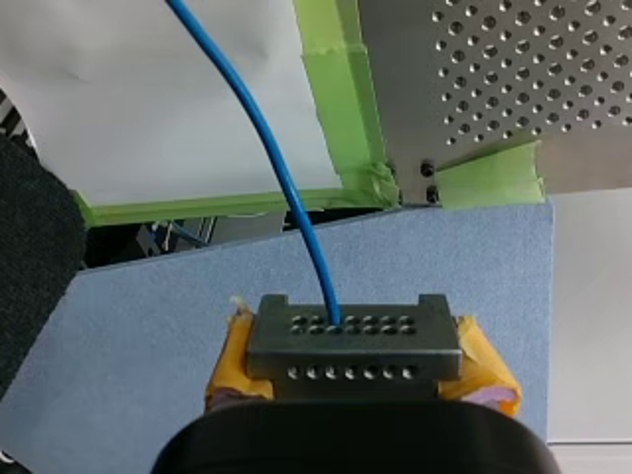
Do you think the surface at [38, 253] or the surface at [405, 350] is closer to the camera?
The surface at [405, 350].
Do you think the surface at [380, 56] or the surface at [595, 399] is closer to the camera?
The surface at [380, 56].
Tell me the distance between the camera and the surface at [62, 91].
Approximately 0.481 metres.
